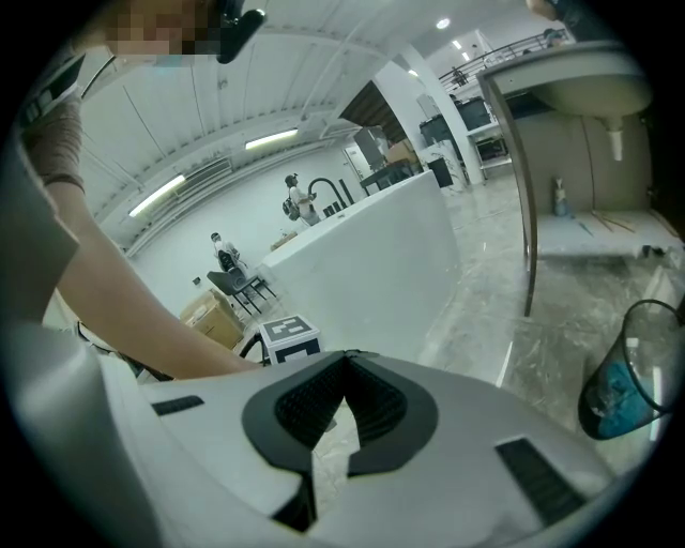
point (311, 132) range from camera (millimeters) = 3535
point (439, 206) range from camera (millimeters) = 607
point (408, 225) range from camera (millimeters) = 501
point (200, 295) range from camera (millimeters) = 1724
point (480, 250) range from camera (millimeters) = 834
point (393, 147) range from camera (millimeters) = 2684
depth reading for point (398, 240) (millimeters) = 481
